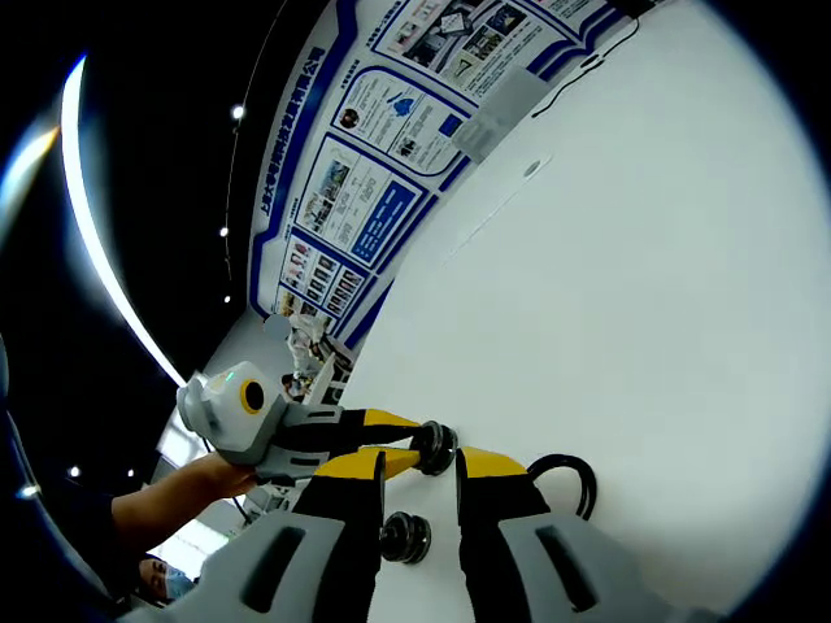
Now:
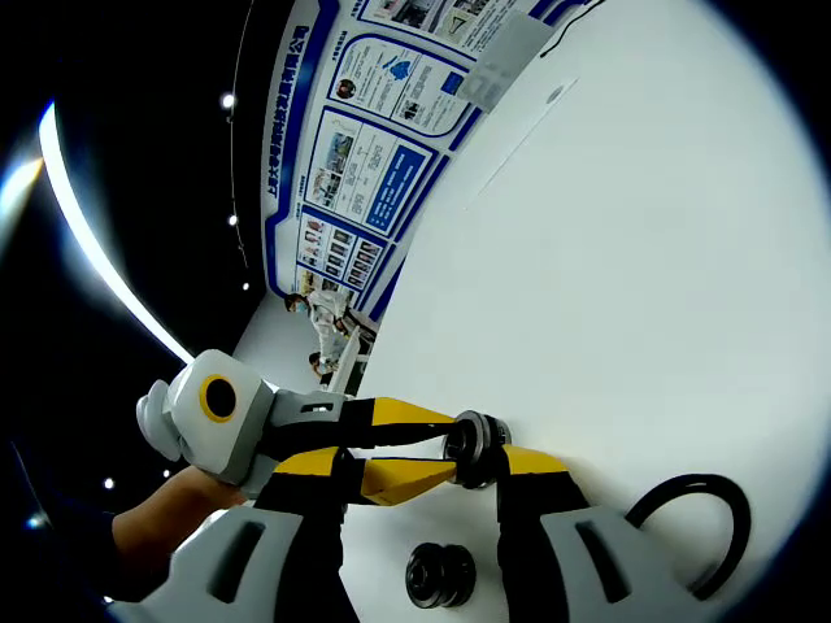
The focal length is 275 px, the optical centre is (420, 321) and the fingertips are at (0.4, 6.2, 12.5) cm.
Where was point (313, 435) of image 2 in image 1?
[317, 433]
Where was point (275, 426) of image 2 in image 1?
[286, 425]
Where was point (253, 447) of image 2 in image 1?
[268, 439]
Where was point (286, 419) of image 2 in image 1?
[296, 421]
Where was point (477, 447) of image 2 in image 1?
[434, 444]
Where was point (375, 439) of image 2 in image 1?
[368, 437]
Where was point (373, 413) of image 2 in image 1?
[364, 419]
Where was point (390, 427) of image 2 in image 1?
[375, 427]
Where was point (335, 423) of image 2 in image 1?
[336, 424]
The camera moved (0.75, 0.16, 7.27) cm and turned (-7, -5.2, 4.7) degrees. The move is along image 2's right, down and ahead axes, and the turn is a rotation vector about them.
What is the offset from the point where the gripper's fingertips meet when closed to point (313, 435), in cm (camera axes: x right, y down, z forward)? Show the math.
Same point in image 1: (317, 433)
Lens distortion: large, but it mostly cancels out here
Without the rotation = (317, 433) rotated by (7, 5.2, -4.7) degrees = (356, 400)
Shift in x = 356 - 313 = 43 px
Pixels from centre = 356 - 420 = -64 px
Depth = (focal length * move right - pixels from centre * move ahead) / shift = (275 * 0.75 - (-64) * 7.27) / 43 = (206.25 - (-465.28)) / 43 = 671.53 / 43 = 15.6 cm
Right of the camera ≈ -6.9 cm
Down from the camera ≈ 7.3 cm
From the fingertips = (right, down, depth) - fingertips = (-6.9, 7.3, 15.6) - (0.4, 6.2, 12.5) = (-7.3, 1.1, 3.1) cm
Would the fingertips close on that exact spot? no
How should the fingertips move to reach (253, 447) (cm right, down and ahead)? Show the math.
Same point in image 1: (268, 439)
Lens distortion: too large to triangulate
Estimated depth ≈ 13.6 cm
Right of the camera ≈ -10.5 cm
Down from the camera ≈ 7.9 cm
From the fingertips = (right, down, depth) - fingertips = (-10.5, 7.9, 13.6) - (0.4, 6.2, 12.5) = (-10.9, 1.7, 1.1) cm
Would the fingertips close on that exact spot? no
